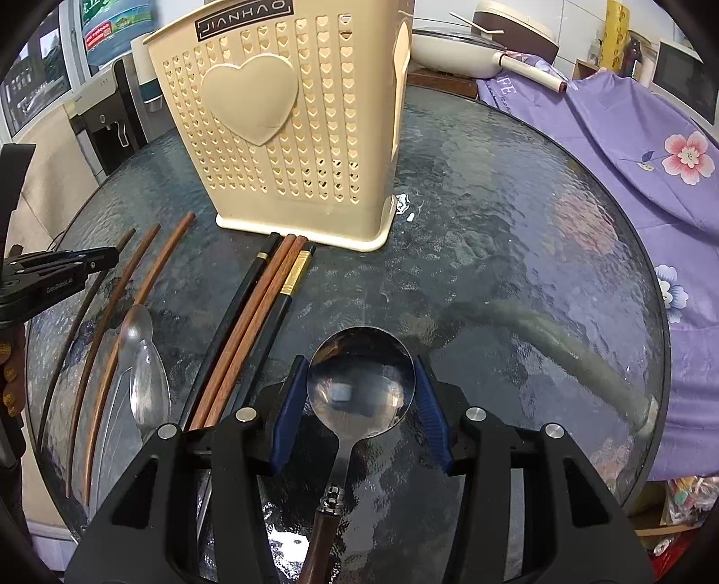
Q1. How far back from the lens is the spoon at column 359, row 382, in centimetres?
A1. The spoon at column 359, row 382 is at a depth of 10.3 centimetres.

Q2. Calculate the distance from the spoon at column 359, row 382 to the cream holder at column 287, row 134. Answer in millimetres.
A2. The straight-line distance between the spoon at column 359, row 382 and the cream holder at column 287, row 134 is 120 millimetres.

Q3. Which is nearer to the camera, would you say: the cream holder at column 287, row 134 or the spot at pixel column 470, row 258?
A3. Of the spot at pixel column 470, row 258 and the cream holder at column 287, row 134, the one nearer the lens is the cream holder at column 287, row 134.

